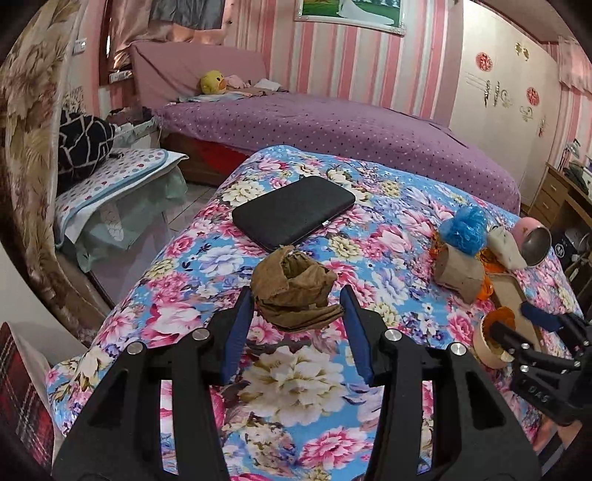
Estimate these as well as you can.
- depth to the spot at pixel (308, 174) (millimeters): 356
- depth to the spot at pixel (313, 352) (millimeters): 148
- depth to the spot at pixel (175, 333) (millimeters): 141
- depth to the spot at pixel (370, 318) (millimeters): 84
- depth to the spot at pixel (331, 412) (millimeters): 110
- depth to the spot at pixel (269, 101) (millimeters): 1308
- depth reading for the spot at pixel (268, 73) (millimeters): 2413
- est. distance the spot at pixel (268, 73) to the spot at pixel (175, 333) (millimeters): 3157
